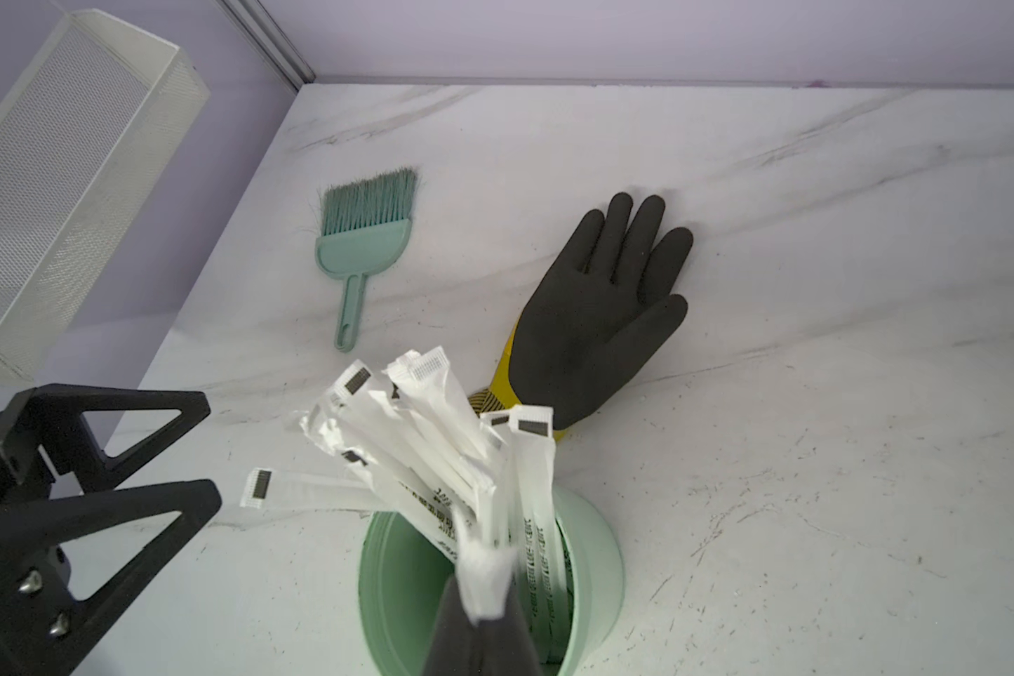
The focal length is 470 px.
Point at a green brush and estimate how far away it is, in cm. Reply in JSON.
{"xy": [368, 208], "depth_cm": 52.2}
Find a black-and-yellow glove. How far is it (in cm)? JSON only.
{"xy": [602, 313], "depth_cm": 36.5}
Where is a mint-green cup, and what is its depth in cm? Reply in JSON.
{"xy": [405, 571], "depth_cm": 24.3}
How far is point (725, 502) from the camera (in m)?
0.308
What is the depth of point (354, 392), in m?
0.182
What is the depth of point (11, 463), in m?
0.213
